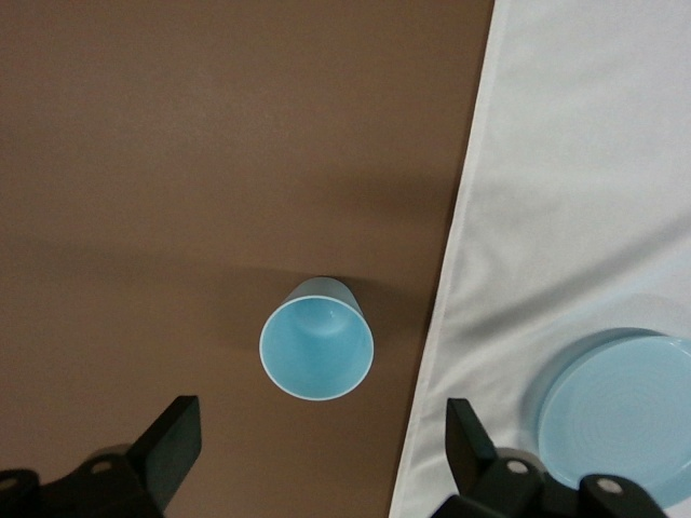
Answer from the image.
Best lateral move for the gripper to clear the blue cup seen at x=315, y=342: right.
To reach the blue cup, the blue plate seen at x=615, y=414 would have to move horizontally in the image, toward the left.
